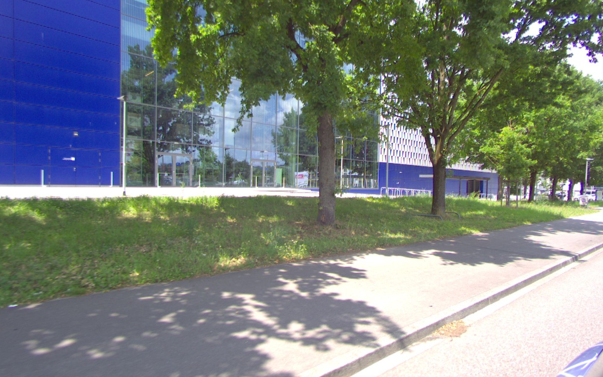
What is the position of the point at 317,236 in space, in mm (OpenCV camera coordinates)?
(425, 1235, 9622)

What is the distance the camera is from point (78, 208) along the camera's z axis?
9607 mm

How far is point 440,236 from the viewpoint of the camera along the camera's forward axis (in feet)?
35.3

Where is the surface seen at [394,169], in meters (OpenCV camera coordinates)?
(11.22, -2.20, 44.88)

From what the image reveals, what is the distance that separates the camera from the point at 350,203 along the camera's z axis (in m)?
17.5

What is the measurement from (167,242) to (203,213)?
4.12m

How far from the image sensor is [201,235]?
7.91 metres

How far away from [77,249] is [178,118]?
30272 millimetres

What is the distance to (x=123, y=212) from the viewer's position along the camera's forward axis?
9943 millimetres

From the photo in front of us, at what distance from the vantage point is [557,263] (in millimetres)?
7764

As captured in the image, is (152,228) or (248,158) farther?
(248,158)

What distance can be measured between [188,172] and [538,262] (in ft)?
71.0

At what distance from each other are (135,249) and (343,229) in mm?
6303

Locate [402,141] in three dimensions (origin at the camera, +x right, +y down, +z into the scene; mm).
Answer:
(12367, -5646, 45827)

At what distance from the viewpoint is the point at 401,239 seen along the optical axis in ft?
31.0

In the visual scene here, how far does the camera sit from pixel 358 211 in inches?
575

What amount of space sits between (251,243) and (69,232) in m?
3.85

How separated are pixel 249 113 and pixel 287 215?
4.15 m

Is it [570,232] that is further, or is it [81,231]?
[570,232]

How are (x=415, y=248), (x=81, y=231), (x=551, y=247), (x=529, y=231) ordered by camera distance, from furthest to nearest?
(x=529, y=231) → (x=551, y=247) → (x=415, y=248) → (x=81, y=231)

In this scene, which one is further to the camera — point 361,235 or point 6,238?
point 361,235

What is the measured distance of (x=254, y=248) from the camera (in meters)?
7.09

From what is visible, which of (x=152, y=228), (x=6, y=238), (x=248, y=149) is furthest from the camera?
(x=248, y=149)
